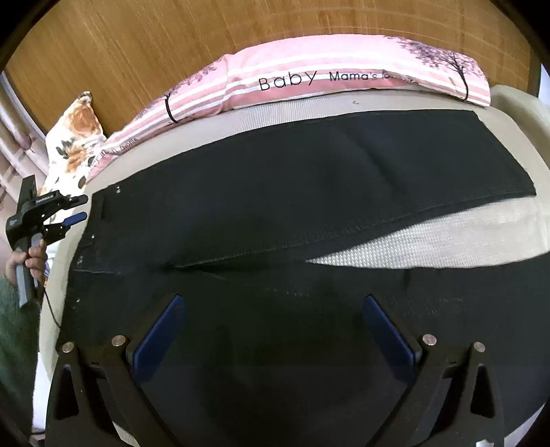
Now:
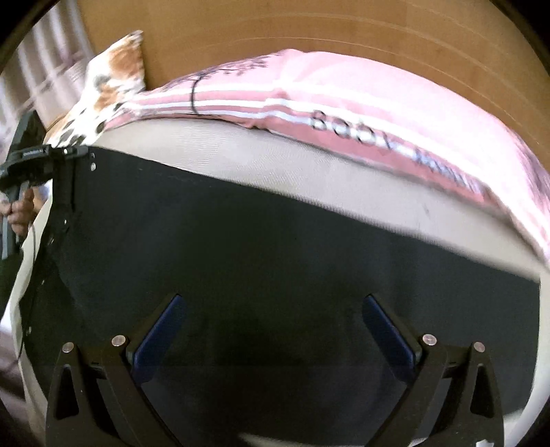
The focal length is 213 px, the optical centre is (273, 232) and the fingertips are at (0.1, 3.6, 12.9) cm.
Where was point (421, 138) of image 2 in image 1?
[329, 65]
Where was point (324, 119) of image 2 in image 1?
[267, 82]
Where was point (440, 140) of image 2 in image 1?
[342, 61]
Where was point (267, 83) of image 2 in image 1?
[222, 76]
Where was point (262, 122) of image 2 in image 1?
[227, 103]
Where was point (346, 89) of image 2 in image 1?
[273, 60]
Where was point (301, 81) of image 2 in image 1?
[244, 66]
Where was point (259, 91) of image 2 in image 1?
[218, 84]
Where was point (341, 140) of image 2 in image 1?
[282, 89]
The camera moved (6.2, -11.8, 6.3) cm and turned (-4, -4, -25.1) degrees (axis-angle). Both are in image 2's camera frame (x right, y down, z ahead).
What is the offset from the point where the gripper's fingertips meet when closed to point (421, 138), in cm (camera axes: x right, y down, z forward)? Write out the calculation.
Match in image 1: (329, 65)
Lens distortion: too large to triangulate
Estimated depth ≈ 15.3 cm
Right of the camera ≈ 14.2 cm
Down from the camera ≈ -9.1 cm
From the fingertips = (right, down, depth) - fingertips = (14.2, -9.1, 15.3) - (0.1, 3.6, 12.9) = (14.1, -12.7, 2.4) cm
Is that point where the fingertips would close? no
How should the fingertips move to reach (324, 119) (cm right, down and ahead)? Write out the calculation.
Match in image 1: (267, 82)
Lens distortion: too large to triangulate
Estimated depth ≈ 19.0 cm
Right of the camera ≈ 5.2 cm
Down from the camera ≈ -11.5 cm
From the fingertips = (right, down, depth) - fingertips = (5.2, -11.5, 19.0) - (0.1, 3.6, 12.9) = (5.1, -15.1, 6.1) cm
Is that point where the fingertips would close? no
